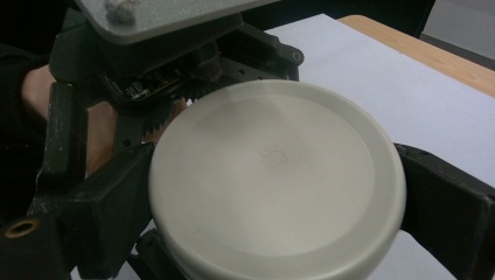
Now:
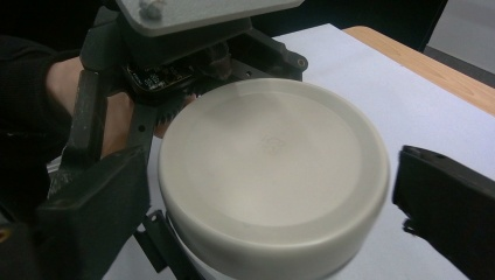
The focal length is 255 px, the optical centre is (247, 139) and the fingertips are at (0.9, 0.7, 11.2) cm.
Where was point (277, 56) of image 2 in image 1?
[270, 51]
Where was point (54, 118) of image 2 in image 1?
[34, 129]
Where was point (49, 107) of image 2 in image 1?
[28, 118]
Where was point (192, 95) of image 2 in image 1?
[181, 99]
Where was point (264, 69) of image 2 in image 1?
[257, 66]
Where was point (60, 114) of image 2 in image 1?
[40, 124]
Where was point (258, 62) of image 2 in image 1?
[250, 58]
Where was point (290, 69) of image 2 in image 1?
[285, 64]
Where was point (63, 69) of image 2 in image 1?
[40, 77]
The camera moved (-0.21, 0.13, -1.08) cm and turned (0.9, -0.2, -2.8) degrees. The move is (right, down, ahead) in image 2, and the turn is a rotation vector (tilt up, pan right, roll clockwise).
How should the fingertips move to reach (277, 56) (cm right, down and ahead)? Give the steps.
Same point in image 1: (270, 51)
Lens distortion: small
Corrected for the turn = (270, 51) rotated by (-0.9, 0.2, 2.8) degrees = (275, 57)
Shift in x = 275 − 277 = -2 px, too small to triangulate
Depth by eye ≈ 14.3 cm
Right of the camera = (x − centre x) × depth / focal length = (277 − 247) × 14.3 / 255 = 1.7 cm
Down from the camera = (y − centre y) × depth / focal length = (56 − 139) × 14.3 / 255 = -4.7 cm
From the fingertips = (right, down, depth) − fingertips = (1.7, -4.7, 14.3) − (0.9, 0.7, 11.2) = (0.8, -5.4, 3.1) cm
If I closed now, would that point be between the fingertips? no
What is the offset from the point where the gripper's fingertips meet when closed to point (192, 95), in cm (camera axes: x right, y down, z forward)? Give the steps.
Same point in image 1: (181, 99)
Lens distortion: small
Corrected for the turn = (181, 99) rotated by (-0.9, 0.2, 2.8) degrees = (184, 100)
Shift in x = 184 − 192 = -8 px, too small to triangulate
Depth by eye ≈ 13.2 cm
Right of the camera = (x − centre x) × depth / focal length = (192 − 247) × 13.2 / 255 = -2.8 cm
Down from the camera = (y − centre y) × depth / focal length = (95 − 139) × 13.2 / 255 = -2.3 cm
From the fingertips = (right, down, depth) − fingertips = (-2.8, -2.3, 13.2) − (0.9, 0.7, 11.2) = (-3.7, -3.0, 2.0) cm
If I closed now, would that point be between the fingertips? no
